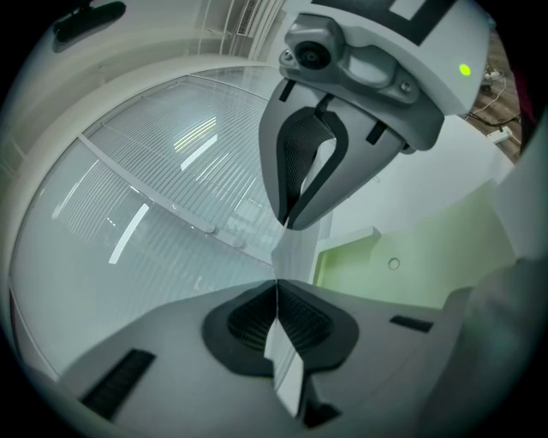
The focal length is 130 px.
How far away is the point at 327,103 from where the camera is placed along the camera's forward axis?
0.075 m

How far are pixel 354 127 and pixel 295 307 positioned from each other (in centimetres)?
12.2

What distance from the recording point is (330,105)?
7.4 cm

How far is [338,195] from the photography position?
9.7 centimetres

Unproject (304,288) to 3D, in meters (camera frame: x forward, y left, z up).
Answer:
(0.072, -0.017, -0.043)

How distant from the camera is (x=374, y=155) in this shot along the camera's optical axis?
0.233 feet

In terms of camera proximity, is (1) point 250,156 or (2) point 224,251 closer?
(2) point 224,251

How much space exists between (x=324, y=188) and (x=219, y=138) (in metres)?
0.575

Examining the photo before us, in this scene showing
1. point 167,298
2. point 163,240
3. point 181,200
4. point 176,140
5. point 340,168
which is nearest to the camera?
point 340,168

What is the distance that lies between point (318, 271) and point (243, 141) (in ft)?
1.940

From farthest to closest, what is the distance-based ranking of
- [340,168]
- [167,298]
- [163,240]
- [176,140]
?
1. [176,140]
2. [163,240]
3. [167,298]
4. [340,168]

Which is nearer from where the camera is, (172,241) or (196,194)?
(172,241)

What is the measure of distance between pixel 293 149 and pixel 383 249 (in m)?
0.282

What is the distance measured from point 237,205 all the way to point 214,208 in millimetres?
74

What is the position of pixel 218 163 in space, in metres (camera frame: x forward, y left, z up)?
(0.438, 0.215, 0.200)

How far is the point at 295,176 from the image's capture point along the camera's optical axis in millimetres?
117

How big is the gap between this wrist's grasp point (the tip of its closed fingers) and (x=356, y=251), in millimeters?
253

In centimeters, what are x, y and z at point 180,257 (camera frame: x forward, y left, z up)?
(28.9, 25.7, -10.9)

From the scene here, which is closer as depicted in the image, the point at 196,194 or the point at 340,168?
the point at 340,168

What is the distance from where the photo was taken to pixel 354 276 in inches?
10.03

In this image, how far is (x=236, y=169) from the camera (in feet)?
1.506

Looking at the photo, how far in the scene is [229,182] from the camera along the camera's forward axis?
16.90 inches

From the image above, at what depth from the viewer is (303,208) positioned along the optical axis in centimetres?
10.9

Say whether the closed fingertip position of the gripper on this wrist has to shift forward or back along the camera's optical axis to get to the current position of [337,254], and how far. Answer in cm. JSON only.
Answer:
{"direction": "forward", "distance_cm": 20.8}

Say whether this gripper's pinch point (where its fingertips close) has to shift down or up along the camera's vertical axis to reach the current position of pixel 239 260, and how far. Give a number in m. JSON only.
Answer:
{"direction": "down", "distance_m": 0.069}

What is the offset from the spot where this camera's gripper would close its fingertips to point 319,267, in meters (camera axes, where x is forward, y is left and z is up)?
(0.223, -0.111, -0.085)

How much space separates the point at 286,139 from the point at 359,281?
0.305 metres
